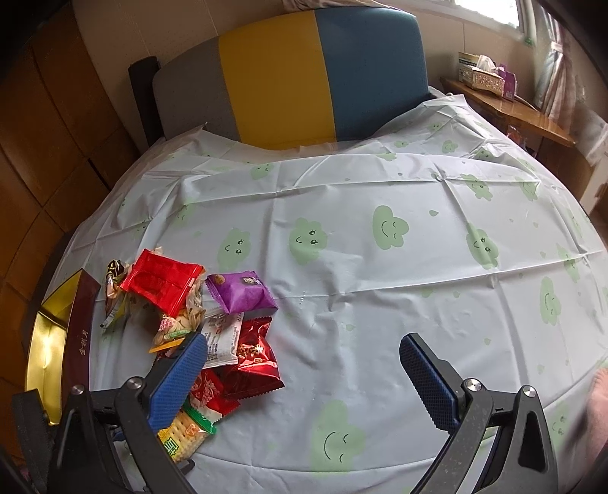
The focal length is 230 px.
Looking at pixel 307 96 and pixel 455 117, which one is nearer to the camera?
pixel 455 117

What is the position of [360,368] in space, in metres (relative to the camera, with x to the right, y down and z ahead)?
(0.049, 0.088, 0.180)

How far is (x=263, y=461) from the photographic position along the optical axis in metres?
0.142

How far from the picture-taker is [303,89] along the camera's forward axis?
0.655 meters

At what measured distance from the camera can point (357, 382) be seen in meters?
0.173

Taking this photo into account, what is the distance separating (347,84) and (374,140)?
0.854ft

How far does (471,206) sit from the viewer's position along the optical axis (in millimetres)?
254

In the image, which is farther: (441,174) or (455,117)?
(455,117)

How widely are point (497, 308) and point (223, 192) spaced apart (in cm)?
40.9

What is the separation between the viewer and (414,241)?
24.3cm

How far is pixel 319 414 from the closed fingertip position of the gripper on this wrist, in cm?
9.3

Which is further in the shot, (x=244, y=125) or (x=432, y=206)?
(x=244, y=125)

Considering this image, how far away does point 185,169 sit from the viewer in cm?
48.6

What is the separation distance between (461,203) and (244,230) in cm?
30.2

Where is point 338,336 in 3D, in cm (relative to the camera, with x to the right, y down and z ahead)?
(3.2, 6.4, 20.2)

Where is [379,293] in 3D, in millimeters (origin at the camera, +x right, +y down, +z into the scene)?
(74, 27, 217)

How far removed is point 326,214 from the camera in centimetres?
28.8

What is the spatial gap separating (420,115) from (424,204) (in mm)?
560

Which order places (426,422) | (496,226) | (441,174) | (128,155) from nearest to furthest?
(426,422) → (496,226) → (441,174) → (128,155)

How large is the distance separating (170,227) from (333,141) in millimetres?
678

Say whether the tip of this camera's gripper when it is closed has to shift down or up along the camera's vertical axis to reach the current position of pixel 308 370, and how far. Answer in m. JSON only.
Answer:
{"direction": "down", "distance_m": 0.055}

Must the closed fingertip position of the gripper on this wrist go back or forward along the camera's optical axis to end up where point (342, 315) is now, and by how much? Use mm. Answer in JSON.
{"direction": "forward", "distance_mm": 83}

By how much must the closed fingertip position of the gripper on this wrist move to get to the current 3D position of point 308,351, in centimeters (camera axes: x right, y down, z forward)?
(0.5, 4.0, 6.9)

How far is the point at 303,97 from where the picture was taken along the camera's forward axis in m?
0.677

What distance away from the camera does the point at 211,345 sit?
0.175m

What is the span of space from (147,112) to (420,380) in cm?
133.1

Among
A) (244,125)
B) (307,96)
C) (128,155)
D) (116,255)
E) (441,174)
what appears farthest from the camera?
(128,155)
